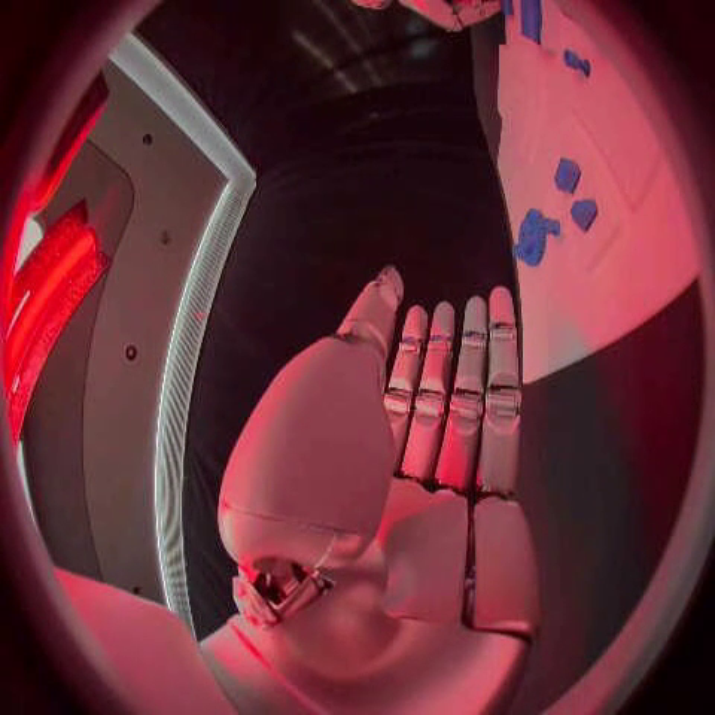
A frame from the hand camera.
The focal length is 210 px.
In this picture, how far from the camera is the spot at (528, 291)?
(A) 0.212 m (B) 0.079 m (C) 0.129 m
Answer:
A
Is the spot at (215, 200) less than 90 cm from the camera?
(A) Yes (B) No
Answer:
B
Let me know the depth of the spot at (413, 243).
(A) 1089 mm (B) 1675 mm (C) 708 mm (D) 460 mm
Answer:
C
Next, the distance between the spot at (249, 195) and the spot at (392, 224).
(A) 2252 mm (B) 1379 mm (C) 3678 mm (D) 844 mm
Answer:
B
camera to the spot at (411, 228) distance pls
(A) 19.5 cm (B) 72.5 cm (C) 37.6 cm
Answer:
B
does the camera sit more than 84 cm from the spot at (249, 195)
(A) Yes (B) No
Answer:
A
